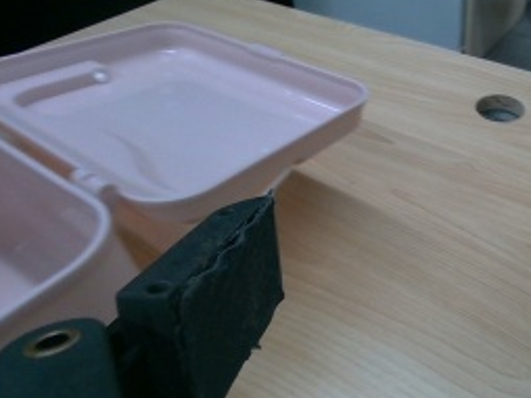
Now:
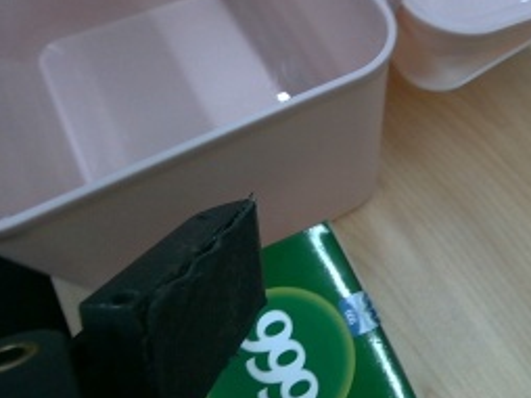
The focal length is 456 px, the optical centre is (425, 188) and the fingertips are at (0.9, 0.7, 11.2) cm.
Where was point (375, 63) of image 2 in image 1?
[94, 245]
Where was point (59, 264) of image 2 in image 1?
out of view
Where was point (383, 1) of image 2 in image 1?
[93, 198]
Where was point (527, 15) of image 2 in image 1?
[253, 161]
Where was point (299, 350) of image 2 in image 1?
out of view
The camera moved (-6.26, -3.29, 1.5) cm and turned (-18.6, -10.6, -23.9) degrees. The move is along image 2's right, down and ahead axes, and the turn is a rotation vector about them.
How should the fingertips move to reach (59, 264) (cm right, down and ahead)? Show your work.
In image 1: out of view, so can't triangulate
Depth by eye ≈ 15.7 cm
Right of the camera ≈ -12.8 cm
Down from the camera ≈ 2.7 cm
From the fingertips = (right, down, depth) - fingertips = (-12.8, 2.7, 15.7) - (0.9, 0.7, 11.2) = (-13.7, 2.0, 4.5) cm
Between the fingers? no
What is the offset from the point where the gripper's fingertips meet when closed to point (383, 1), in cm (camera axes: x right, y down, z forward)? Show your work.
In image 1: (93, 198)
Lens distortion: small
With the camera's turn undone = (93, 198) rotated by (18.6, 10.6, 23.9) degrees = (237, -63)
Shift in x = 237 - 383 = -146 px
Pixels from centre = 237 - 425 = -188 px
Depth = (focal length * move right - pixels from centre * move ahead) / shift = (456 * (-6.26) - (-188) * 1.5) / (-146) = (-2854.56 - (-282)) / (-146) = -2572.56 / (-146) = 17.6 cm
Right of the camera = (x - centre x) * depth / focal length = (383 - 425) * 17.6 / 456 = -1.6 cm
Down from the camera = (y - centre y) * depth / focal length = (1 - 188) * 17.6 / 456 = -7.2 cm
From the fingertips = (right, down, depth) - fingertips = (-1.6, -7.2, 17.6) - (0.9, 0.7, 11.2) = (-2.5, -7.9, 6.4) cm
Between the fingers? no
